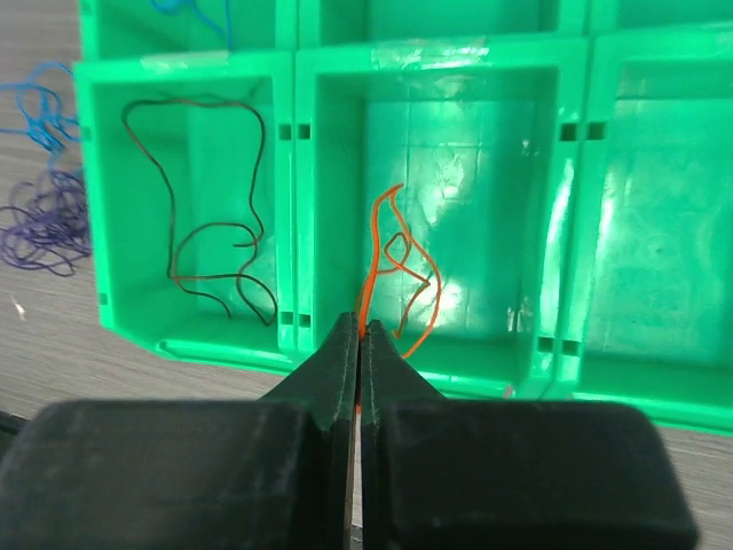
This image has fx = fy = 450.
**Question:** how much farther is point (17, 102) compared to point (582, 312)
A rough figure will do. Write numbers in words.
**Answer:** six inches

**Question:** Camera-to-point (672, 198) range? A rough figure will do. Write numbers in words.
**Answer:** nine inches

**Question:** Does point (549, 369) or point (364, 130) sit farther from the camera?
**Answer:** point (364, 130)

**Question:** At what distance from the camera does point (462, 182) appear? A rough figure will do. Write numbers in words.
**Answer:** ten inches

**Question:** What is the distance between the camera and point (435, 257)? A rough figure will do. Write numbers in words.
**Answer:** eleven inches

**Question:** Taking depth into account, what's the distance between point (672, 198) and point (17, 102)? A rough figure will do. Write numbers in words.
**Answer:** eighteen inches

